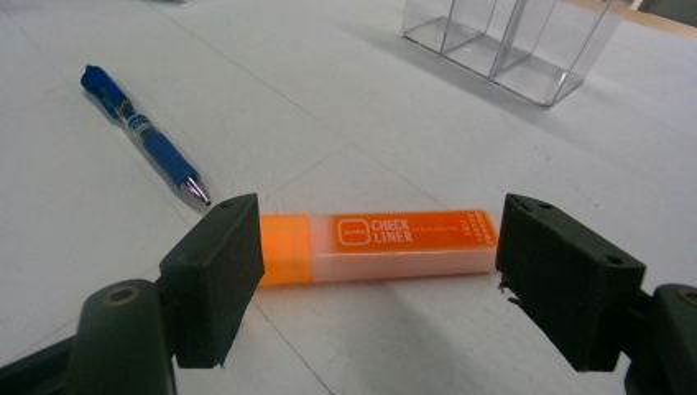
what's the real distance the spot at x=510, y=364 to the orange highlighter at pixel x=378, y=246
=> roughly 6 centimeters
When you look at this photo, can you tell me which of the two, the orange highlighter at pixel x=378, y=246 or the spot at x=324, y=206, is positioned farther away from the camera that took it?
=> the spot at x=324, y=206
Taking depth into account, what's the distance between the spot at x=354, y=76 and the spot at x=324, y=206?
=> roughly 11 centimeters
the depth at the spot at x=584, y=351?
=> roughly 7 centimeters
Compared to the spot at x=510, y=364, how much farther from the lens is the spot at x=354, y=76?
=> roughly 12 centimeters
